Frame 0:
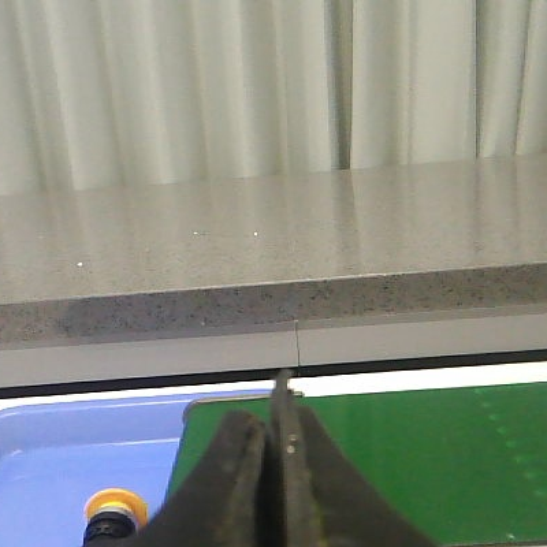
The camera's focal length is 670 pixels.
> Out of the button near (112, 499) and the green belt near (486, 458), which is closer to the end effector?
The green belt
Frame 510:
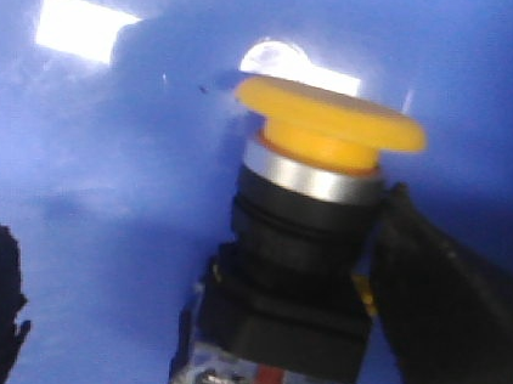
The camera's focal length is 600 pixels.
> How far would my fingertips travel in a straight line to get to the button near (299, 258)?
Around 2.2 cm
